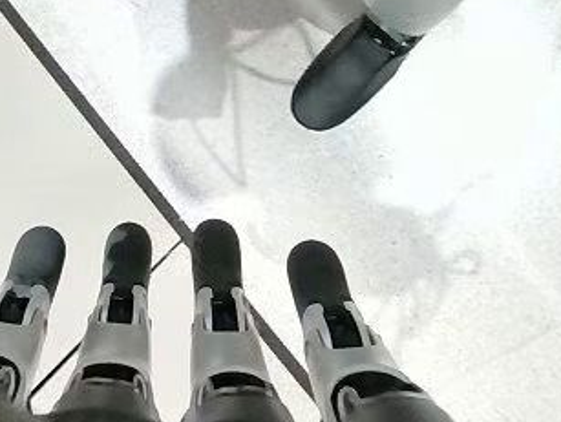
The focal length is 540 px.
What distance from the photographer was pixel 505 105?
569 millimetres

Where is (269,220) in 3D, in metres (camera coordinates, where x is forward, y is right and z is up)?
(0.597, -0.013, -0.009)

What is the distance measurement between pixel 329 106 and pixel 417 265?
184 mm

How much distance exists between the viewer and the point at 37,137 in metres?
0.421

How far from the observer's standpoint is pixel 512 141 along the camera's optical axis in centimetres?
57.4

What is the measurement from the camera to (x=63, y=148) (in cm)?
44.3

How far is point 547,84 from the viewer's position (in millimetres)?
564

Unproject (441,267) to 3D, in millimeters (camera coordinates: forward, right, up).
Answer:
(597, 152, -57)

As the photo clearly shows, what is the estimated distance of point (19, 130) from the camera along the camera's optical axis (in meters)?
0.405

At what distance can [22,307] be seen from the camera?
0.106 m

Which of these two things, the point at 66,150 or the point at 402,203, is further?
the point at 402,203

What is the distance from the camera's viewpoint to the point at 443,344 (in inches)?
23.95

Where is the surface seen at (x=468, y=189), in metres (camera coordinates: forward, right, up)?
(0.584, 0.170, 0.019)

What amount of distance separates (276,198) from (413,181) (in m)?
0.129

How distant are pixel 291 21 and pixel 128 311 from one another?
49.3 centimetres

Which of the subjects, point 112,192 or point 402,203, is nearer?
point 112,192

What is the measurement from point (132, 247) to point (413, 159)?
47.1cm

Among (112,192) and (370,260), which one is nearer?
(112,192)

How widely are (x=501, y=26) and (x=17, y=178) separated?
1.443 ft

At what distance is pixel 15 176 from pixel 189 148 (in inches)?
9.64

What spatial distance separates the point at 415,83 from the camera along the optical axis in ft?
1.869
